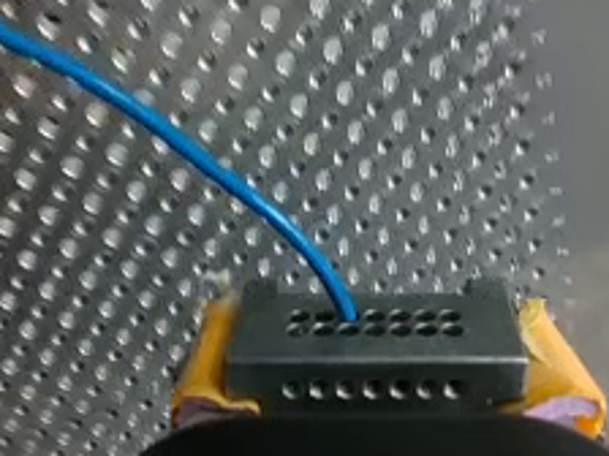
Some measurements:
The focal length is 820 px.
> Depth of point column 28, row 346 from the viewer? Use inches. Number only.
16.5
> Between point column 398, row 139 and point column 523, row 386, what's closest to the camera?
point column 523, row 386
> Distance of point column 39, row 232 from the lens? Use inches. Number only.
14.9
> What is the distance between the camera and point column 131, row 172? Use inches. Number only.
14.1
